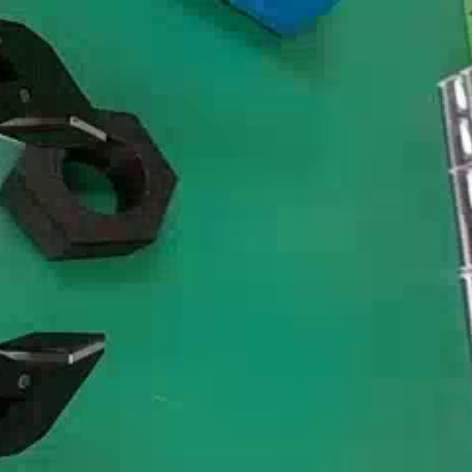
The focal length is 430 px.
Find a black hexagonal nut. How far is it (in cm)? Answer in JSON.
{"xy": [75, 233], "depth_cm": 23.0}
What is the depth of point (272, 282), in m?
0.387
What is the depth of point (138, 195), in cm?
27.0
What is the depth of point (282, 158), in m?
0.427
